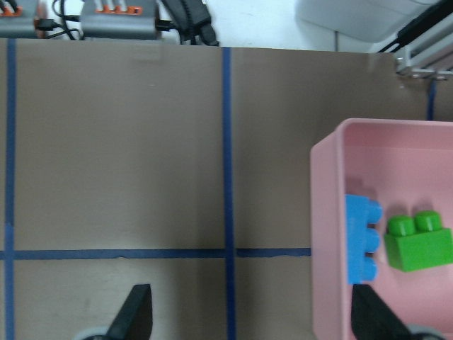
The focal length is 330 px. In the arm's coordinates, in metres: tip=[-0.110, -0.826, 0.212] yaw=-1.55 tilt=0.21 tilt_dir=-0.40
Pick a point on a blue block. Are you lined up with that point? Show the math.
Blue block: pixel (364, 212)
Where the gripper would land: (224, 237)
Error right in the picture ≈ 0.149 m
Error up in the picture ≈ 0.027 m
Picture right, in the arm's axes = (cos(yaw), sin(yaw)) = (cos(-1.55), sin(-1.55)) = (0.021, -1.000)
Picture up, in the arm's axes = (-sin(yaw), cos(yaw)) = (1.000, 0.021)
Move = error right × picture right + error up × picture up = 0.149 × (0.021, -1.000) + 0.027 × (1.000, 0.021) = (0.030, -0.148) m
New position = tip + move = (-0.110, -0.826) + (0.030, -0.148) = (-0.080, -0.974) m
Length of the move = √(0.030² + (-0.148)²) = 0.151 m
Lined up (within 0.02 m)? 0.151 ≥ 0.02, so no
